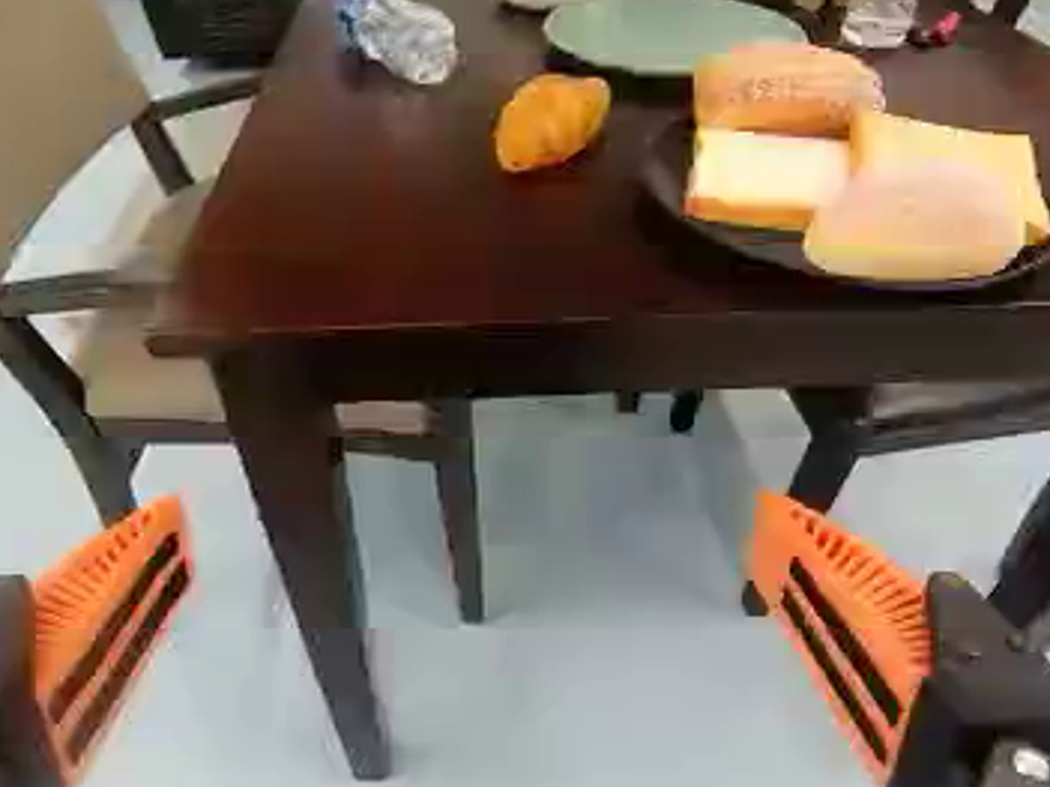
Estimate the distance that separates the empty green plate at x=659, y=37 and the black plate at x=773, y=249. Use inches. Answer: approx 15.7in
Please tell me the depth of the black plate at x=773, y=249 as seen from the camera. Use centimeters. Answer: Close to 40.7cm.
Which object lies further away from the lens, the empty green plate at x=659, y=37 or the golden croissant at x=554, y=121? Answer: The empty green plate.
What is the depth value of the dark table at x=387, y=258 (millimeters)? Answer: 422mm or so.
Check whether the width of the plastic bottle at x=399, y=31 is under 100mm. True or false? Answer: true
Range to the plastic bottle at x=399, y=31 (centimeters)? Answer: I'd say 60.8cm.
